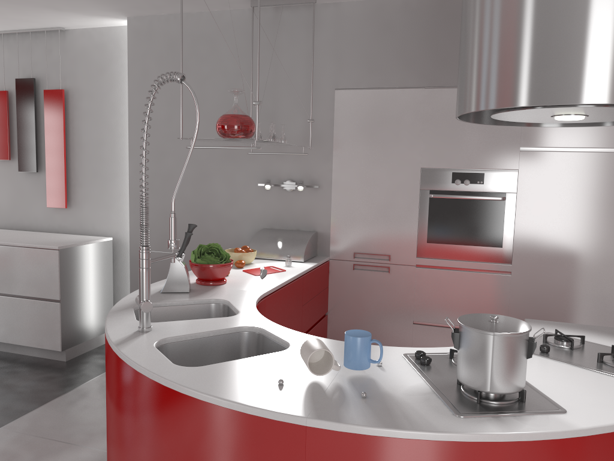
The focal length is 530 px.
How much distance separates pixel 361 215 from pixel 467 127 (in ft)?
2.92

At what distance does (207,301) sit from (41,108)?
10.4 ft

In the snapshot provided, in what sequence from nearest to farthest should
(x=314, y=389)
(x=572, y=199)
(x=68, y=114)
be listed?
(x=314, y=389) < (x=572, y=199) < (x=68, y=114)

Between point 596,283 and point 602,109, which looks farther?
point 596,283

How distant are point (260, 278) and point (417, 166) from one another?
1.33 metres

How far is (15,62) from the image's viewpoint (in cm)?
465

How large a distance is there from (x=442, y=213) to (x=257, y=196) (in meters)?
1.31

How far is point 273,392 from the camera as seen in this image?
1437 mm

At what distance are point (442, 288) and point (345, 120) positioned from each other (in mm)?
1302

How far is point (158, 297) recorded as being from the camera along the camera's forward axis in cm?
245

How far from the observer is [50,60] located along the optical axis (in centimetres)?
454

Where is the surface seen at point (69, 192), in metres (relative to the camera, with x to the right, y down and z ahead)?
(-2.07, -0.33, 4.62)

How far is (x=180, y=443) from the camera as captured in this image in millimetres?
1483

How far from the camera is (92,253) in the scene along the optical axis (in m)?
4.22

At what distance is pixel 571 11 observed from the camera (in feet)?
4.11

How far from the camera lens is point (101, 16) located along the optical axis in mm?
4049

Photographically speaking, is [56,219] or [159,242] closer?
[159,242]

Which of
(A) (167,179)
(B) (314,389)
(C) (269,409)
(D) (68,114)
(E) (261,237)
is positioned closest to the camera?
(C) (269,409)

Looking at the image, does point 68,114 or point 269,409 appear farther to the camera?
point 68,114

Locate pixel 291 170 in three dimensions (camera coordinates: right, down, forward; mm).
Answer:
(-108, -426, 3763)

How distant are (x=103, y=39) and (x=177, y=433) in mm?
3814

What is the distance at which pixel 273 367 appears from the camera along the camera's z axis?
1.62 metres

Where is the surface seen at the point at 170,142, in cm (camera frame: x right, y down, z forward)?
(-104, -67, 404)
